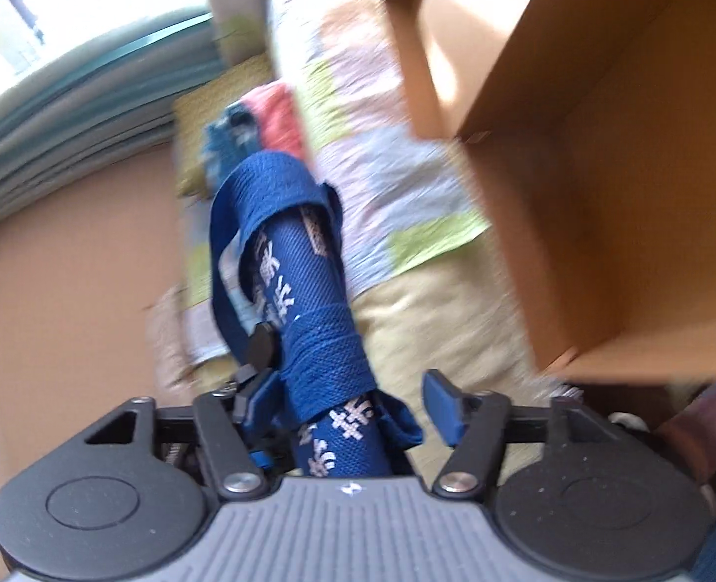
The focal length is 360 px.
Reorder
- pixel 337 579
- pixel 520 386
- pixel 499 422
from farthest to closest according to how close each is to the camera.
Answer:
1. pixel 520 386
2. pixel 499 422
3. pixel 337 579

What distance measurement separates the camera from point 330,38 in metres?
0.38

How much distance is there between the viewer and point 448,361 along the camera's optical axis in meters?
0.33

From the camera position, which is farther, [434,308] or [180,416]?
[434,308]

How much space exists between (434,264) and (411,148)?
0.403 feet

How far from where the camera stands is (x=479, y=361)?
0.33 m

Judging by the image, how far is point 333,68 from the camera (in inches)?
14.61

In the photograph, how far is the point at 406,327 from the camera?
32.5 centimetres

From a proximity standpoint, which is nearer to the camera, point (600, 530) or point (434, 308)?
point (600, 530)

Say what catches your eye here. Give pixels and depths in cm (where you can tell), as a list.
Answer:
- bed [408,206]: 34.8 cm
- cardboard box [620,176]

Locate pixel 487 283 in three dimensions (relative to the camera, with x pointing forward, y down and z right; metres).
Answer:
(0.348, -0.007, 0.126)

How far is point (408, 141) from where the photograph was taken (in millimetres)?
359

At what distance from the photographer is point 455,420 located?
8.8 centimetres

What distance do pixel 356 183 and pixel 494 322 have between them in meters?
0.19

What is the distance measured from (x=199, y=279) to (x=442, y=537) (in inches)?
37.32

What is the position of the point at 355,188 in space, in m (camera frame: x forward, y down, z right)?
(0.348, -0.098, -0.002)

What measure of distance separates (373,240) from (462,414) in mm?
264

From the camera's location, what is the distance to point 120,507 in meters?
0.04
